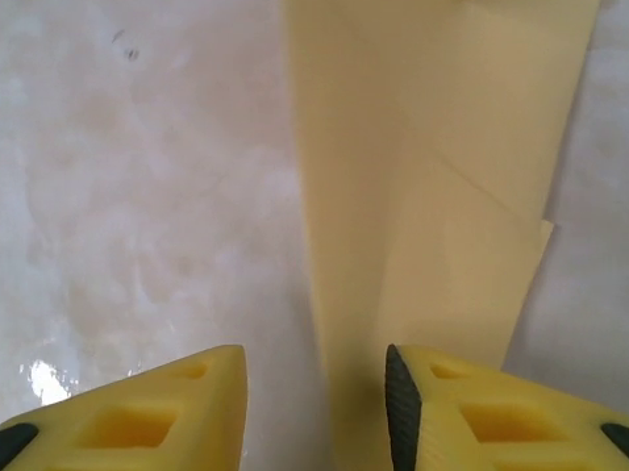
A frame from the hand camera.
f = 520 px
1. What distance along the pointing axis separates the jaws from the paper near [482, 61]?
59 mm
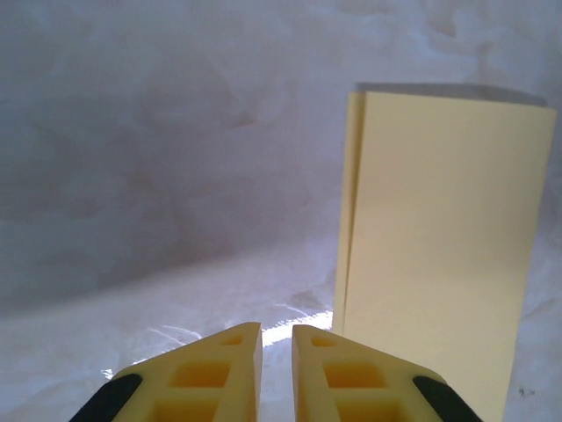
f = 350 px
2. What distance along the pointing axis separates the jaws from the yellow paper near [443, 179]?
65 mm
